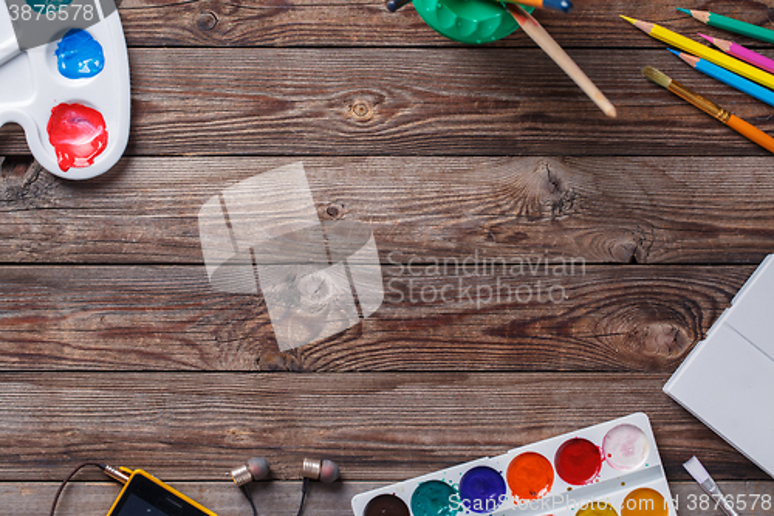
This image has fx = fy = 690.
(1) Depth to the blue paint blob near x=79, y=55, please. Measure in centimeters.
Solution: Depth: 39.6 cm.
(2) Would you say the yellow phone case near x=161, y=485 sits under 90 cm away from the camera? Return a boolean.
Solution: True
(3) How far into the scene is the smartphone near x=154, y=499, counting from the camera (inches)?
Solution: It's 15.3 in away.
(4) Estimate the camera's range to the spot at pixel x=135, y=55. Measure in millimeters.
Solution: It's about 404 mm away.
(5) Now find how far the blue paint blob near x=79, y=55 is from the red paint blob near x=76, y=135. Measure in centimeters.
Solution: The distance is about 4.6 cm.
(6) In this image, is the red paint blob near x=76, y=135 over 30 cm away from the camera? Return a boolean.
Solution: True
